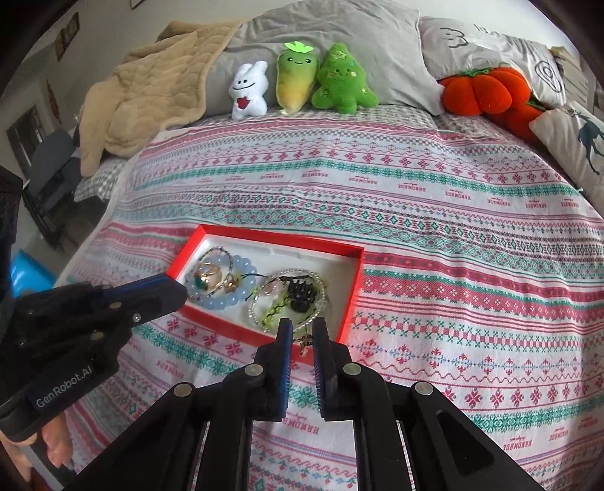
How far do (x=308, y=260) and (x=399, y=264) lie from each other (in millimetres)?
93

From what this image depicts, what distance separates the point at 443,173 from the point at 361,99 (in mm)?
326

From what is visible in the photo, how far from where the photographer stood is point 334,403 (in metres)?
0.067

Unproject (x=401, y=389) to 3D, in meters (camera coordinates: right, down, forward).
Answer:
(0.035, 0.044, 0.070)

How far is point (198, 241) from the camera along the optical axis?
0.780 feet

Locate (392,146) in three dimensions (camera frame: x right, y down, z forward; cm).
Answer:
(14.4, -19.1, 31.8)

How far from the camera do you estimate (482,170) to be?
0.264 meters

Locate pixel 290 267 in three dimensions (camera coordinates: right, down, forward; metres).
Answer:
(-0.011, 0.001, 0.207)

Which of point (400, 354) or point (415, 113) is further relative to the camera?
point (415, 113)

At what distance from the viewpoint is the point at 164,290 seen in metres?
0.119

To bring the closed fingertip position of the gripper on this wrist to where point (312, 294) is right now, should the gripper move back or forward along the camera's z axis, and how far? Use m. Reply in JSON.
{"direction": "forward", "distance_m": 0.049}

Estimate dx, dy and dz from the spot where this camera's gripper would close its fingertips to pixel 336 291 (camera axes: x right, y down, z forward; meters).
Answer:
(0.026, -0.017, 0.054)

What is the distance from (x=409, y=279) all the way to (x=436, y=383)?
10.4 cm

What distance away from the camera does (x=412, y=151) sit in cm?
30.5

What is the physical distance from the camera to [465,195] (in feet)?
0.852

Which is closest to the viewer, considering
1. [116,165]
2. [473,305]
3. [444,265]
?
[473,305]

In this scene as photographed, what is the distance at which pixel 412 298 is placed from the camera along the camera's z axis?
0.202 metres

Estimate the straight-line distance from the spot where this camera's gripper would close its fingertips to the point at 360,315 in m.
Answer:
0.093

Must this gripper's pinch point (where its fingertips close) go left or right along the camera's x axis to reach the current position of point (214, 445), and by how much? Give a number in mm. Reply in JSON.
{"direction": "left", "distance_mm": 24}

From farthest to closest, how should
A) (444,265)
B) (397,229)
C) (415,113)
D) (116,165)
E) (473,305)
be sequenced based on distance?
(116,165)
(415,113)
(397,229)
(444,265)
(473,305)

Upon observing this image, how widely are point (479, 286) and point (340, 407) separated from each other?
0.210 meters

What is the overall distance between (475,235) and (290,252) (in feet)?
0.760

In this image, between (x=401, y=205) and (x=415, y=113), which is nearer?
(x=401, y=205)

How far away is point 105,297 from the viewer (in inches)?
3.76

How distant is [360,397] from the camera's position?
0.213ft

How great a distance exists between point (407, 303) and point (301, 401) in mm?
129

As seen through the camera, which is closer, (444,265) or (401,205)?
(444,265)
